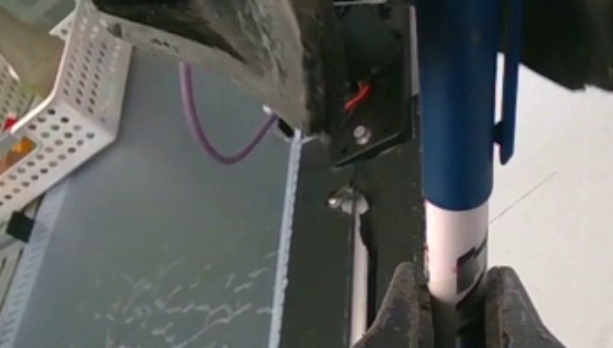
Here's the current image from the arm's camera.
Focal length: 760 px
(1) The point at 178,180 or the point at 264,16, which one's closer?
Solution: the point at 264,16
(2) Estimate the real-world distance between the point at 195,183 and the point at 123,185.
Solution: roughly 120 millimeters
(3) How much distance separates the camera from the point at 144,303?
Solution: roughly 659 millimeters
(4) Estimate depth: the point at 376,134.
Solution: roughly 567 millimeters
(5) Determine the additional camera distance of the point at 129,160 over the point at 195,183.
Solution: roughly 113 millimeters
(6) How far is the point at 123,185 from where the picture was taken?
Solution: roughly 804 millimeters
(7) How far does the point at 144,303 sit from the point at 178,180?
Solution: roughly 128 millimeters
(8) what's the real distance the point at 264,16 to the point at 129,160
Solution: roughly 754 millimeters
